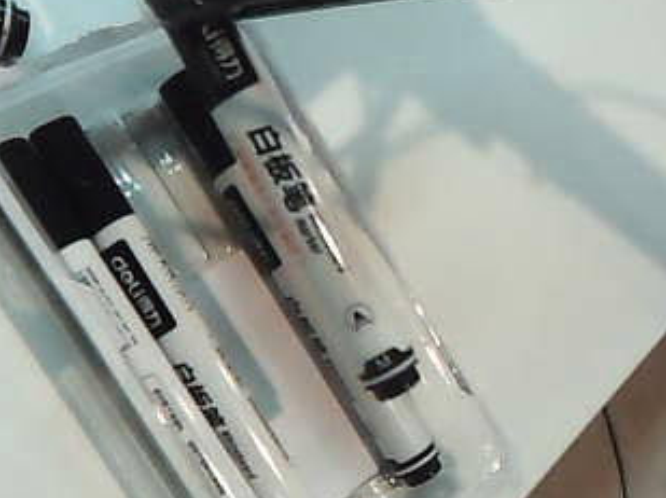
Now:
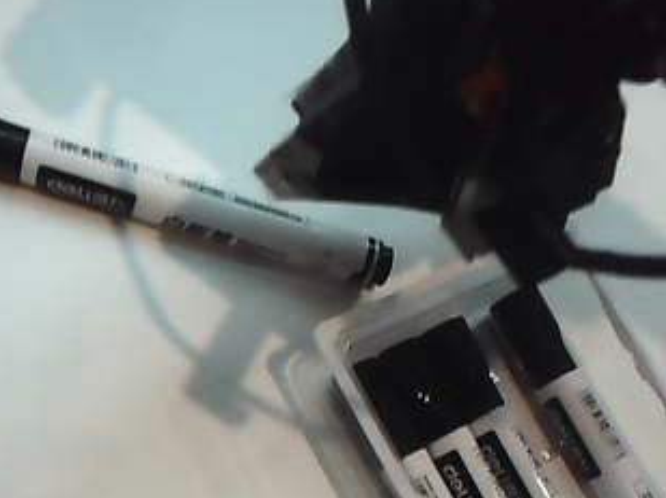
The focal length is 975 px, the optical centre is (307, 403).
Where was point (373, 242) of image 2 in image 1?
[4, 3]
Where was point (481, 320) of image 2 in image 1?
[150, 104]
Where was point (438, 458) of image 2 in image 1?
[104, 248]
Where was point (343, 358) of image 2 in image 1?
out of view
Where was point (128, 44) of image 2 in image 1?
out of view
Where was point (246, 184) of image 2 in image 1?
out of view
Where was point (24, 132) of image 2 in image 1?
out of view
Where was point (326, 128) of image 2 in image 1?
moved
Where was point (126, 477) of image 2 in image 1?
out of view
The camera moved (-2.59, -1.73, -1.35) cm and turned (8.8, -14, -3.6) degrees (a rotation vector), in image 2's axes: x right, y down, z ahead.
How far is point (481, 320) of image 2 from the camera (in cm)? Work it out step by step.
In image 1: (150, 104)
Lens distortion: small
Corrected for the turn = (150, 104) rotated by (-8.8, 14, 3.6) degrees = (405, 262)
Disparity in x = 405 − 481 = -76 px
Pixels from centre = 405 − 307 = 98 px
Depth = (focal length × move right − pixels from centre × move ahead) ÷ disparity = (975 × (-2.59) − 98 × (-1.35)) ÷ (-76) = (-2525.25 − (-132.3)) ÷ (-76) = -2392.95 ÷ (-76) = 31.5 cm
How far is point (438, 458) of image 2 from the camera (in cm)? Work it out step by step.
In image 1: (104, 248)
Lens distortion: small
Corrected for the turn = (104, 248) rotated by (-8.8, 14, 3.6) degrees = (352, 397)
Disparity in x = 352 − 438 = -86 px
Pixels from centre = 352 − 307 = 45 px
Depth = (focal length × move right − pixels from centre × move ahead) ÷ disparity = (975 × (-2.59) − 45 × (-1.35)) ÷ (-86) = (-2525.25 − (-60.75)) ÷ (-86) = -2464.5 ÷ (-86) = 28.7 cm
